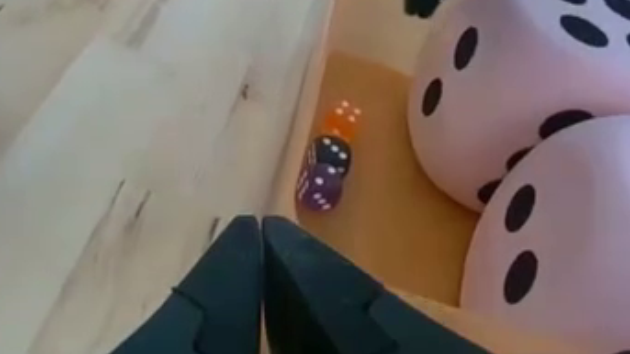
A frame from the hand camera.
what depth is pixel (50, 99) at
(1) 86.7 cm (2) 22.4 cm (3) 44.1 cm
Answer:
(2) 22.4 cm
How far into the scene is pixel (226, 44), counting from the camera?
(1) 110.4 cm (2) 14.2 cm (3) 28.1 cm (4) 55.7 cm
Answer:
(3) 28.1 cm
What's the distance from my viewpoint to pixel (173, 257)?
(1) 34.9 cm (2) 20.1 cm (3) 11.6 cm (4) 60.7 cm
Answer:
(2) 20.1 cm
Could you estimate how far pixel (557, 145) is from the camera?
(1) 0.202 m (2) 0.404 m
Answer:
(1) 0.202 m
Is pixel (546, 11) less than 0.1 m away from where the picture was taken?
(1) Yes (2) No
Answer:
(2) No
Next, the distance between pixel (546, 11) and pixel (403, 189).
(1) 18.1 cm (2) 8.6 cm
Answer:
(2) 8.6 cm
